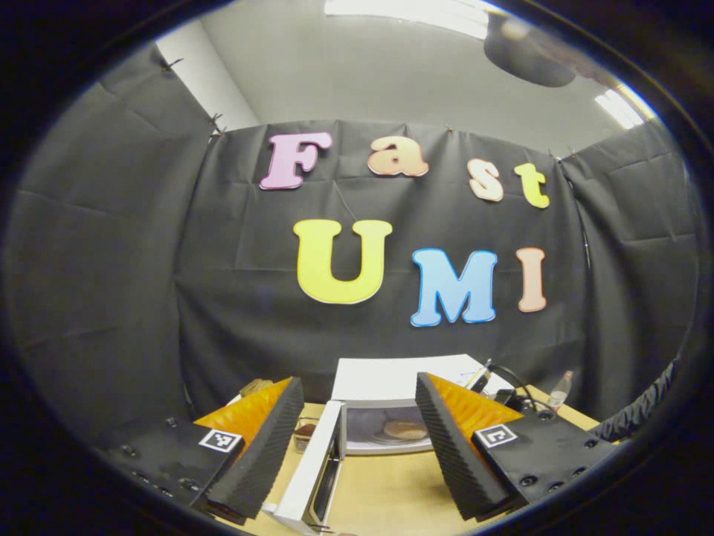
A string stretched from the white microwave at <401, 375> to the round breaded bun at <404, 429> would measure 21.6 centimetres.
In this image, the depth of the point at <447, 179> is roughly 93.7 centimetres.
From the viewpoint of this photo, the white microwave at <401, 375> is 55.7 centimetres away.
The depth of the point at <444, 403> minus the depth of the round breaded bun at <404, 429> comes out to -43.6 centimetres.
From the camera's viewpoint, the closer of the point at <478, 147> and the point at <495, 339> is the point at <495, 339>.
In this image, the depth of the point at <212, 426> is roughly 6.7 centimetres.
